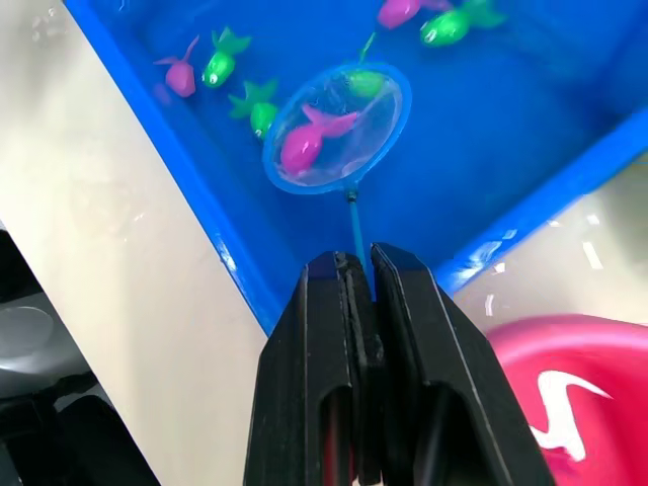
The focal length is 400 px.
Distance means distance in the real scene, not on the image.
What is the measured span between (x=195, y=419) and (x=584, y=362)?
181 millimetres

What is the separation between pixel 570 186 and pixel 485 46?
110mm

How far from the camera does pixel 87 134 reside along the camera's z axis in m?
0.28

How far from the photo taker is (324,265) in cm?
8.1

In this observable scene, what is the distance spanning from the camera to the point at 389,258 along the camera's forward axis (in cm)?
8.0

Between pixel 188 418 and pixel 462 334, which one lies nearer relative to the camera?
pixel 462 334

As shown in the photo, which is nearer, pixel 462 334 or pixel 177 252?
pixel 462 334

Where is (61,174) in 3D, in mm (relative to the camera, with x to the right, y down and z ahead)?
(-186, -46, 278)

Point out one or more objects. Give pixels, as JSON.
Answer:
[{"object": "net", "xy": [336, 128]}]

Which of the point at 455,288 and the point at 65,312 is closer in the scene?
the point at 455,288

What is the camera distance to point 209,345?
213mm

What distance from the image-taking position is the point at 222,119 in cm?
22.5

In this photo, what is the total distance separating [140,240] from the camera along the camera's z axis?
0.799 feet

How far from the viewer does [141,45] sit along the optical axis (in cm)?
24.1

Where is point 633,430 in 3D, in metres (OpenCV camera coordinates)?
(0.114, 0.071, 0.145)

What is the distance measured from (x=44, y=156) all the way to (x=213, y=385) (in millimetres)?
217

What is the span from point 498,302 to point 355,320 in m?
0.13

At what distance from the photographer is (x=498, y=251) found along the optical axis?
12.6 centimetres
